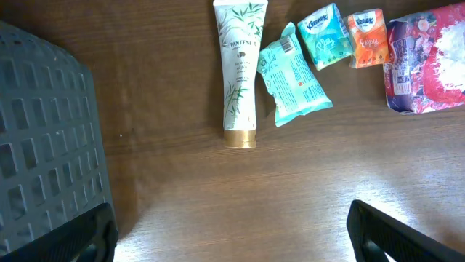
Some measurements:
my fingertips and the teal wipes packet at pixel (x=294, y=88): how far apart?
26.5 cm

Looking through the gripper camera, what's the vertical distance between the gripper's aim line and the Pantene tube?
7.4 cm up

In a straight line, how far is the orange pack from the fingertips?
35.2 cm

How far in front of the tool tip does the dark grey basket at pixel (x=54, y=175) sit along the gripper's axis, ignoring sideways offset?
12.6 cm

What distance along the pointing axis separates the jaws from the Pantene tube?
29.6 cm

What direction, left or right, puts the gripper in line with the dark grey basket?
left

